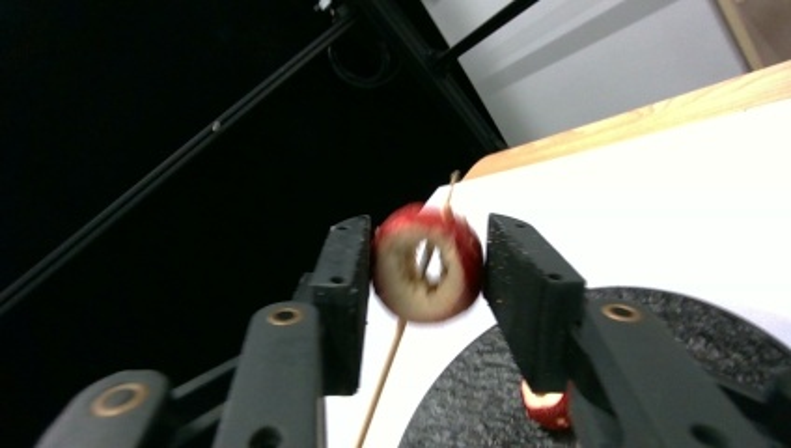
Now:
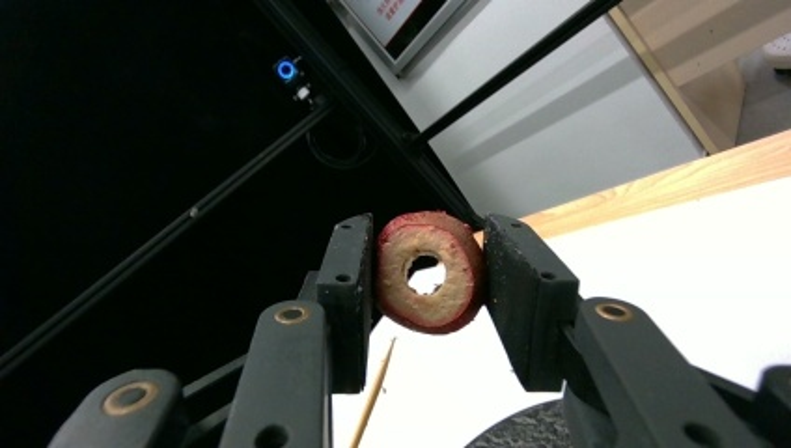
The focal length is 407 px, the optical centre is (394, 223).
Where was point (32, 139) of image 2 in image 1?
[52, 43]
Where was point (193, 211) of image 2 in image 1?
[215, 125]
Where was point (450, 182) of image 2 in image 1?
[475, 105]
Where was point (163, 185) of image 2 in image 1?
[184, 98]
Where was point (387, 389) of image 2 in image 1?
hidden
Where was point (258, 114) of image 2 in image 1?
[278, 25]
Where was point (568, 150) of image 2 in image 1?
[602, 74]
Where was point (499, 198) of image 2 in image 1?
[523, 125]
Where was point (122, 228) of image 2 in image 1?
[147, 140]
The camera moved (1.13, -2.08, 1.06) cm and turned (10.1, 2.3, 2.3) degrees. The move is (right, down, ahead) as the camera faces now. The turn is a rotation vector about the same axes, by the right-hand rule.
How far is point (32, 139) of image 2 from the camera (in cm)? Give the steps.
In image 1: (52, 43)
Lens distortion: small
With the camera's turn undone = (52, 43) rotated by (-10.1, -2.3, -2.3) degrees = (39, 132)
Shift in x = 39 − 32 = 7 px, too small to triangulate
Depth by eye ≈ 110.3 cm
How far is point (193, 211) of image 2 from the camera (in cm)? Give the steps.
In image 1: (215, 125)
Lens distortion: small
With the camera's turn undone = (215, 125) rotated by (-10.1, -2.3, -2.3) degrees = (198, 205)
Shift in y = 205 − 211 = -6 px, too small to triangulate
Depth by eye ≈ 124.5 cm
